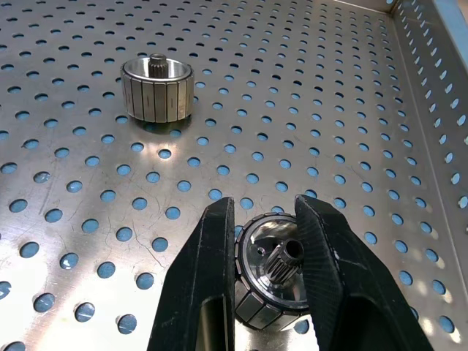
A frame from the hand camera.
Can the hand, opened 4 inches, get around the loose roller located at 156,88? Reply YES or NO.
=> YES
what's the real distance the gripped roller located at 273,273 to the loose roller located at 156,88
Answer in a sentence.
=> The distance from the gripped roller located at 273,273 to the loose roller located at 156,88 is 0.103 metres.
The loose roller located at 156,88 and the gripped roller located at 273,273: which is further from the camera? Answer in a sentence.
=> Of the loose roller located at 156,88 and the gripped roller located at 273,273, the camera is farther from the loose roller.
